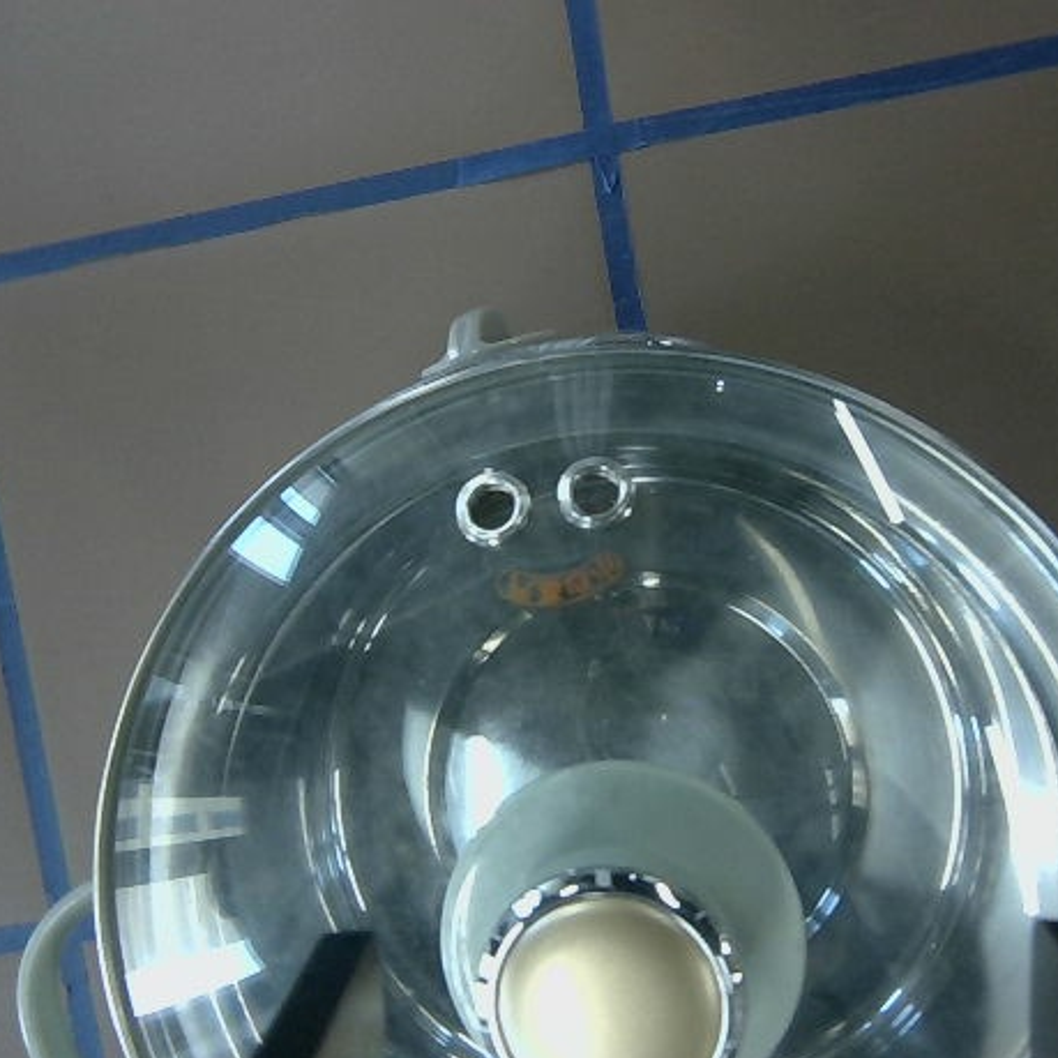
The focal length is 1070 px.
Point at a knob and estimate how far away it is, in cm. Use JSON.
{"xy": [614, 994], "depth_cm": 17.2}
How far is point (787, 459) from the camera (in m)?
0.24
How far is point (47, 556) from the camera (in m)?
0.38
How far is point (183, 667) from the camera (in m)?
0.24
